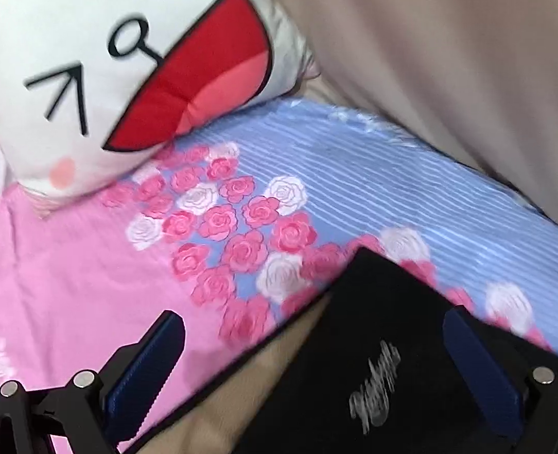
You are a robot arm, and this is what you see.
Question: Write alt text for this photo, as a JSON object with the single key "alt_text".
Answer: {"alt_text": "A robot gripper's view of a black and tan cloth item on a pink and blue rose-patterned sheet, with a cartoon-faced cushion behind."}

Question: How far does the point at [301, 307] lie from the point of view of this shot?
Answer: 0.204 m.

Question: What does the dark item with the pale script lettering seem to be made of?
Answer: It seems to be made of fabric.

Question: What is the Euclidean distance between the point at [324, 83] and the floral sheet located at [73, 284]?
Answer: 0.324 m.

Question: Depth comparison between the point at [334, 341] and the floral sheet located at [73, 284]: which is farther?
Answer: The floral sheet located at [73, 284].

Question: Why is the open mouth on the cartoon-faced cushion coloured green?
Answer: The mouth isn't green; it is red with a pinkish tongue.

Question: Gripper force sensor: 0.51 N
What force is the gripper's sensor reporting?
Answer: The gripper force sensor reports 0.51 N.

